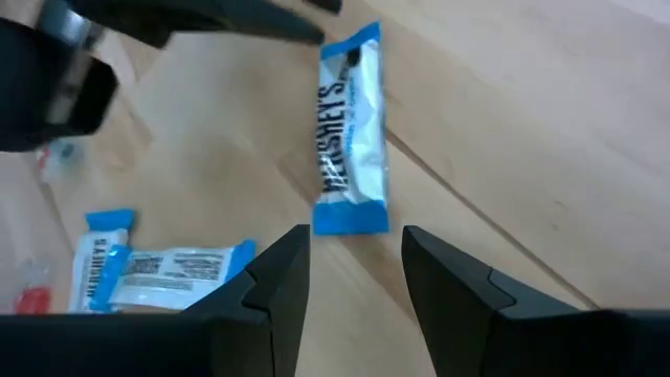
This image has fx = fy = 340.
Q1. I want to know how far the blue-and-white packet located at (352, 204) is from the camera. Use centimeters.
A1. 13.5 cm

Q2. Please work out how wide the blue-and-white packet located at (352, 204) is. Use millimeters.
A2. 29 mm

